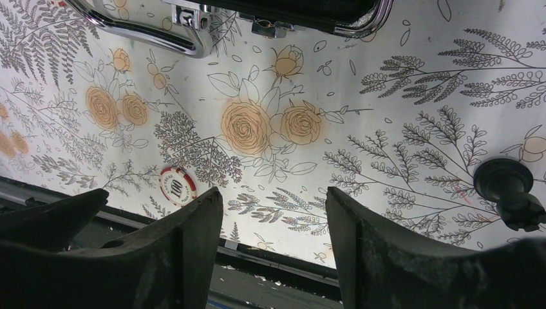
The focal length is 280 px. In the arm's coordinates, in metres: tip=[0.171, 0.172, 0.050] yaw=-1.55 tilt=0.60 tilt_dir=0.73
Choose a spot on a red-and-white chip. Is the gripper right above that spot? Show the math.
Red-and-white chip: at (179, 190)
Where the gripper would land: (303, 158)
Error right in the picture ≈ -0.115 m
Error up in the picture ≈ -0.052 m
Picture right, in the arm's axes = (cos(yaw), sin(yaw)) = (cos(-1.55), sin(-1.55)) = (0.021, -1.000)
Picture up, in the arm's axes = (-sin(yaw), cos(yaw)) = (1.000, 0.021)
Move = error right × picture right + error up × picture up = -0.115 × (0.021, -1.000) + (-0.052) × (1.000, 0.021) = (-0.054, 0.114) m
Target = tip + move = (0.171, 0.172) + (-0.054, 0.114) = (0.117, 0.286) m
Length of the move = √((-0.054)² + 0.114²) = 0.126 m
Lined up (within 0.02 m)? 0.126 ≥ 0.02, so no
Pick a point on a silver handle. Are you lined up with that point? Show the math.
Silver handle: at (158, 35)
Where the gripper would land: (303, 158)
Error right in the picture ≈ -0.100 m
Error up in the picture ≈ 0.077 m
Picture right, in the arm's axes = (cos(yaw), sin(yaw)) = (cos(-1.55), sin(-1.55)) = (0.021, -1.000)
Picture up, in the arm's axes = (-sin(yaw), cos(yaw)) = (1.000, 0.021)
Move = error right × picture right + error up × picture up = -0.100 × (0.021, -1.000) + 0.077 × (1.000, 0.021) = (0.075, 0.102) m
Target = tip + move = (0.171, 0.172) + (0.075, 0.102) = (0.246, 0.274) m
Length of the move = √(0.075² + 0.102²) = 0.127 m
Lined up (within 0.02 m)? 0.127 ≥ 0.02, so no
